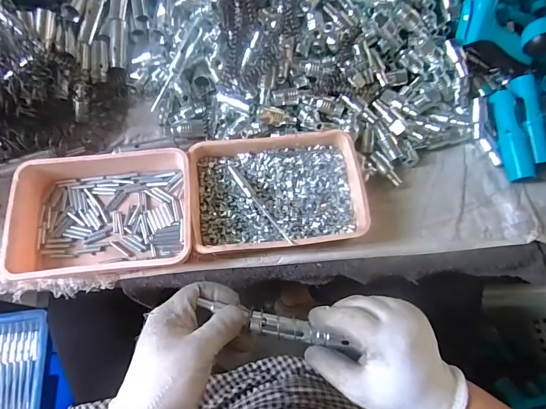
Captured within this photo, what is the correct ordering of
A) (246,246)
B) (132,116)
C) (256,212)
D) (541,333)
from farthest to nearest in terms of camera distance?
(541,333) > (132,116) > (256,212) > (246,246)

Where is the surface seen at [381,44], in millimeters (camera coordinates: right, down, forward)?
(142, -208, 480)

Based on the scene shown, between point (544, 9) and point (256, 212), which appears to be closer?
point (256, 212)

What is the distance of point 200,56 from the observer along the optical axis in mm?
491

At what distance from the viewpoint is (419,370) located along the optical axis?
277 millimetres

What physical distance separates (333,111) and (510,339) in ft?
2.787

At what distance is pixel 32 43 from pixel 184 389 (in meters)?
0.471

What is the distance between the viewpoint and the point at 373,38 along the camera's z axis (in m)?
0.475

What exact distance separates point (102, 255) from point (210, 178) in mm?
154

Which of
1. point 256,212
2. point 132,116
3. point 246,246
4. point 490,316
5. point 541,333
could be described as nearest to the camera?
point 246,246

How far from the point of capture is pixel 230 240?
422mm

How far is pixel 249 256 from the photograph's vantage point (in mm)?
429

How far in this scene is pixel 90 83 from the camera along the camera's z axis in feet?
1.580

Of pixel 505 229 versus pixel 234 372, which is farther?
pixel 234 372

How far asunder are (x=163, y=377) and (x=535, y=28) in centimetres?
55.7

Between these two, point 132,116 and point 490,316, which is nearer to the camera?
point 132,116

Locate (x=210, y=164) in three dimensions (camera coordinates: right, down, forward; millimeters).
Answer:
(-78, -49, 453)

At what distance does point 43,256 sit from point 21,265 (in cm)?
2.6

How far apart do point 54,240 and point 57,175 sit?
3.25 inches

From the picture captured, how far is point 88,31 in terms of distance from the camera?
20.65 inches

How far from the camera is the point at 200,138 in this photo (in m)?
0.486

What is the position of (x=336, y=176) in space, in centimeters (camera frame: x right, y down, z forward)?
(7.9, -3.4, 45.2)

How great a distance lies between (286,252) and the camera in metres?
0.426
